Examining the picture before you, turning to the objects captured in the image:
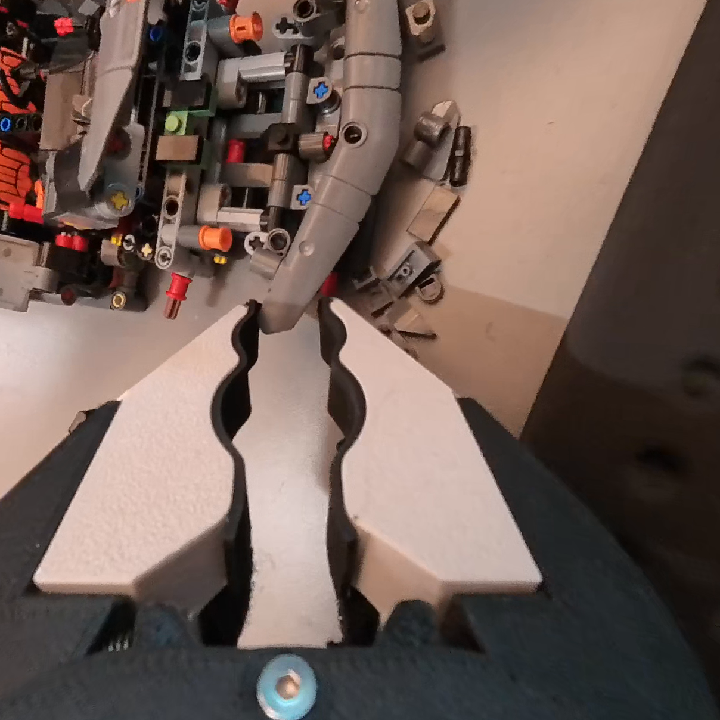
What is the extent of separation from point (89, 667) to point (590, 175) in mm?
152

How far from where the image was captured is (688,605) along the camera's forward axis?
0.115 metres

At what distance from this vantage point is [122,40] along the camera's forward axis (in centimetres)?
9.3

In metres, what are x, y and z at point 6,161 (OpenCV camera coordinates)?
(-0.134, -0.075, 0.161)

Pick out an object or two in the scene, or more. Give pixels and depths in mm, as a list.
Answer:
- curved grey plastic bumper strip (363, 129): 127 mm
- grey-orange lego car model (29, 104): 157 mm

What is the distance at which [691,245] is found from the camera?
0.118 meters

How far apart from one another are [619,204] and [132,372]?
0.173 m

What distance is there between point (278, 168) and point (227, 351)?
0.066 m

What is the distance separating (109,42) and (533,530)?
0.120 metres

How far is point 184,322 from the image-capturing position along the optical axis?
0.177 meters

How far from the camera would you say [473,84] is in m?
0.148

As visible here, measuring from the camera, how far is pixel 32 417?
0.200m

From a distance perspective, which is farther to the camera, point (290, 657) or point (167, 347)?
point (167, 347)

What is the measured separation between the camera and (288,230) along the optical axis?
0.145 m

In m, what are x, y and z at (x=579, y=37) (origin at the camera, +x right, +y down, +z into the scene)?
(0.057, -0.088, 0.140)

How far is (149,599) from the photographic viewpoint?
59 millimetres

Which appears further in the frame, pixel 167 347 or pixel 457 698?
pixel 167 347
